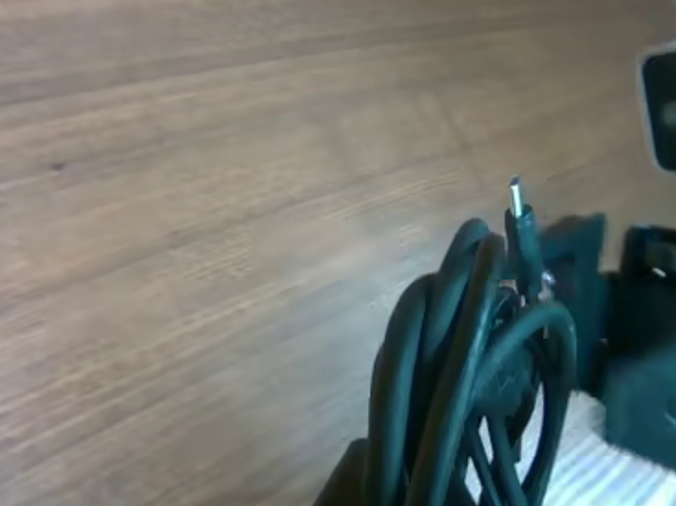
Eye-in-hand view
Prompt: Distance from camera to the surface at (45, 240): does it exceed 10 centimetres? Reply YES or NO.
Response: YES

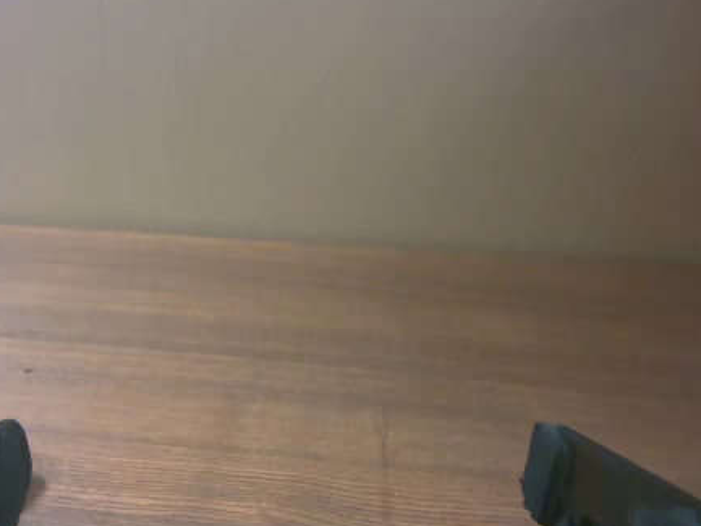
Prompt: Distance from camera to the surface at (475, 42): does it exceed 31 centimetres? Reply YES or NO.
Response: YES

